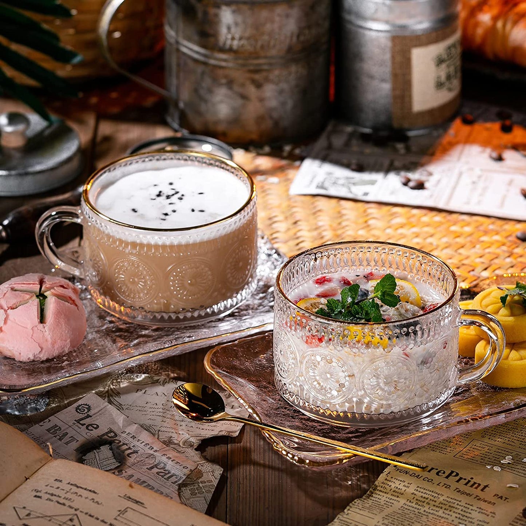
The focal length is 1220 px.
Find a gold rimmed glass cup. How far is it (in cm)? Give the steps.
Pixel: (374, 349)
Edges: (273, 340), (504, 343)
Apparent span = sqrt((504 - 273)**2 + (343 - 340)**2) = 231 px
Real span ~ 12.8 cm
Distance = focal length * real span / apparent span = 1220 * 12.8 / 231 = 67.6 cm
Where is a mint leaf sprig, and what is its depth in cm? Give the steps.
Pixel: (363, 304)
Edges: (319, 315), (395, 289)
Apparent span = sqrt((395 - 319)**2 + (315 - 289)**2) = 80 px
Real span ~ 4.5 cm
Distance = focal length * real span / apparent span = 1220 * 4.5 / 80 = 68.6 cm
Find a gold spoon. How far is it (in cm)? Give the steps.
Pixel: (214, 410)
Edges: (172, 395), (424, 469)
Apparent span = sqrt((424 - 172)**2 + (469 - 395)**2) = 263 px
Real span ~ 15.2 cm
Distance = focal length * real span / apparent span = 1220 * 15.2 / 263 = 70.5 cm
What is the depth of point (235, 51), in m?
1.04
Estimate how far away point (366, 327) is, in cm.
65.6
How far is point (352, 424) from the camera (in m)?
0.69
